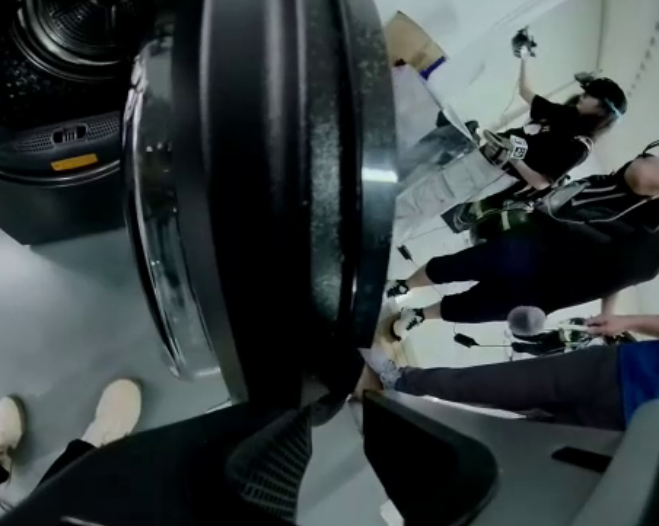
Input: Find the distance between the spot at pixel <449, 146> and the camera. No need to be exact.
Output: 115 cm
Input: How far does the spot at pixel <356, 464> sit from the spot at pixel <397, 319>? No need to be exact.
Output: 83 cm
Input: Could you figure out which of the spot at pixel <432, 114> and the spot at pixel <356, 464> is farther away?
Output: the spot at pixel <432, 114>
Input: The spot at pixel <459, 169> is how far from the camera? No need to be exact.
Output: 111 cm
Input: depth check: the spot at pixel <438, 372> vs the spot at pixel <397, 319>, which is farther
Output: the spot at pixel <397, 319>
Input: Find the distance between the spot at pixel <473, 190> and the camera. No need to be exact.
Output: 109 cm
